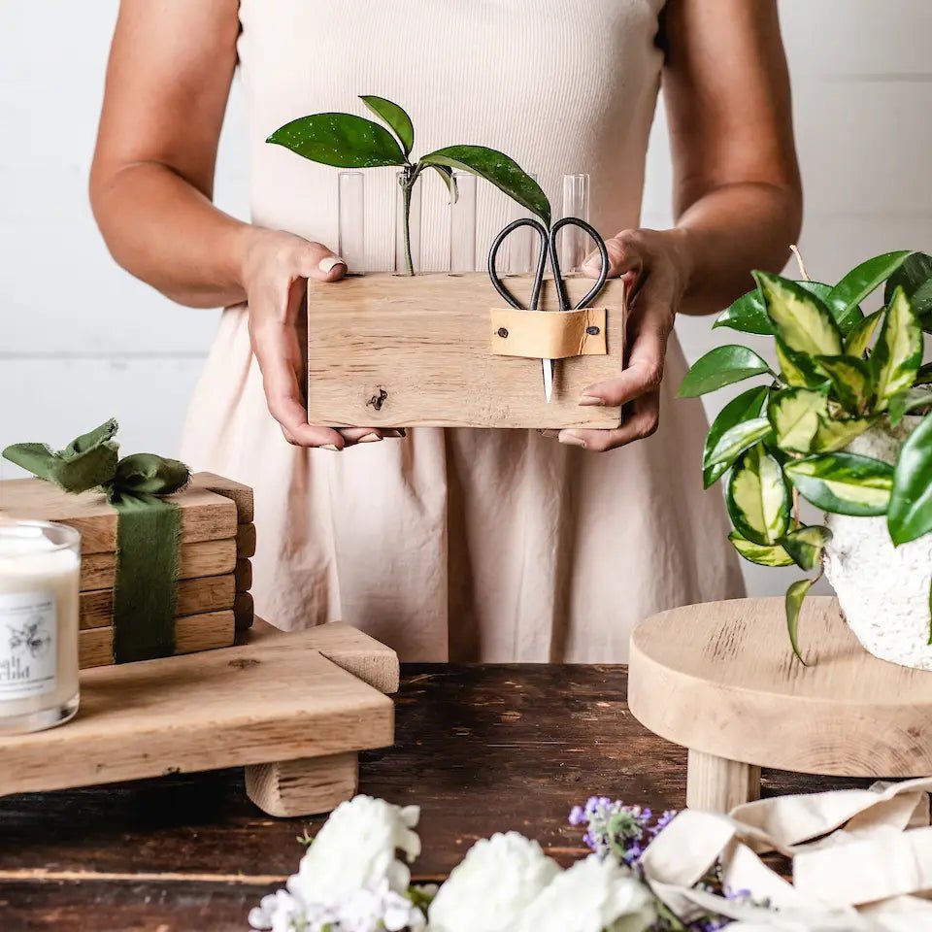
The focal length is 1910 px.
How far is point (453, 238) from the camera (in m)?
1.38
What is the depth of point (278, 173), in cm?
160.8
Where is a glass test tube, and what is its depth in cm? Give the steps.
Position in the image: (412, 225)
Opposite edges: (403, 169), (407, 273)
Size in pixels = sqrt((407 - 403)^2 + (273 - 169)^2) = 104 px
Physical size: about 7.6 cm
Depth = focal length * physical size / size in pixels = 1910 * 7.6 / 104 = 139.6 cm
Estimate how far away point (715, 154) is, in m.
1.67
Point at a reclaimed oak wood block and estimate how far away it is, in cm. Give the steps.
Position in the image: (445, 354)
Opposite edges: (308, 349), (622, 363)
Size in pixels = sqrt((622 - 308)^2 + (363 - 349)^2) = 314 px
Physical size: about 21.8 cm
Depth = focal length * physical size / size in pixels = 1910 * 21.8 / 314 = 132.6 cm
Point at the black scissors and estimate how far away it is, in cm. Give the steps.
Position in the image: (541, 269)
Opposite edges: (539, 220), (549, 401)
Size in pixels = sqrt((549 - 539)^2 + (401 - 220)^2) = 181 px
Physical size: about 12.3 cm
Depth = focal length * physical size / size in pixels = 1910 * 12.3 / 181 = 129.8 cm
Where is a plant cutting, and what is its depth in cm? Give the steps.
Position in the image: (396, 151)
Opposite edges: (282, 126), (546, 196)
Size in pixels = sqrt((546 - 282)^2 + (196 - 126)^2) = 273 px
Physical size: about 18.4 cm
Depth = focal length * physical size / size in pixels = 1910 * 18.4 / 273 = 128.7 cm
